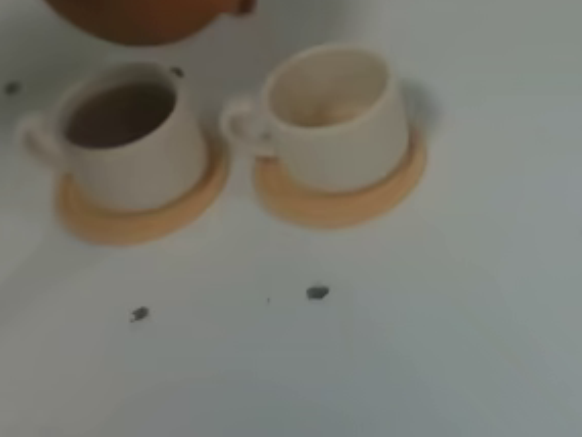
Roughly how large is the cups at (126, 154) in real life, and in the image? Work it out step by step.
Physical span ≈ 6.1 cm
Endpoints: (81, 82), (159, 205)
Span in pixels = √((159 - 81)² + (205 - 82)²) = 146 px
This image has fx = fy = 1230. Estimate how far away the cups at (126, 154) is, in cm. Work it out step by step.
Depth = focal length · physical span / span in pixels = 1230 · 6.1 / 146 = 51.4 cm
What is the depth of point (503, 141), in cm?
52.1
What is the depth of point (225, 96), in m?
0.566
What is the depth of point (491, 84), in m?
0.546
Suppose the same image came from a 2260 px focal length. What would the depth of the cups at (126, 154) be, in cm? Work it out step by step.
Depth = focal length · physical span / span in pixels = 2260 · 6.1 / 146 = 94.4 cm
